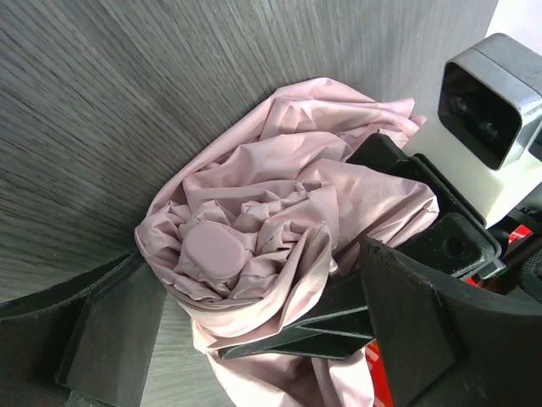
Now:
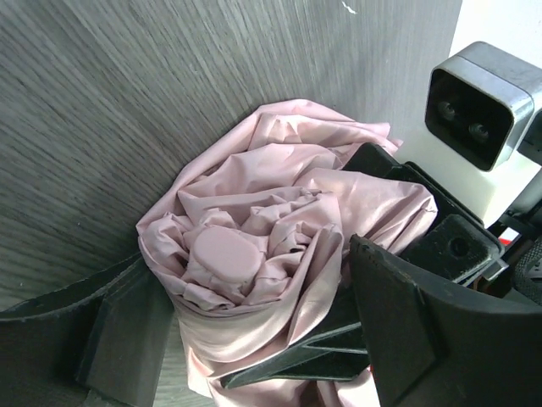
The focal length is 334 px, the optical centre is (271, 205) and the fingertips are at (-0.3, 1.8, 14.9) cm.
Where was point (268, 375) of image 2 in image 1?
[263, 349]
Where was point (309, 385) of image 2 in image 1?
[304, 359]
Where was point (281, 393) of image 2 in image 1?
[277, 364]
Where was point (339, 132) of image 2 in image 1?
[355, 116]
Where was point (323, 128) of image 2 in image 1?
[339, 112]
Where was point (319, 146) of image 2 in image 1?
[331, 134]
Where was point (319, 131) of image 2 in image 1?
[335, 116]
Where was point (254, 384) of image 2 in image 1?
[250, 356]
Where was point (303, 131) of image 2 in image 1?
[318, 115]
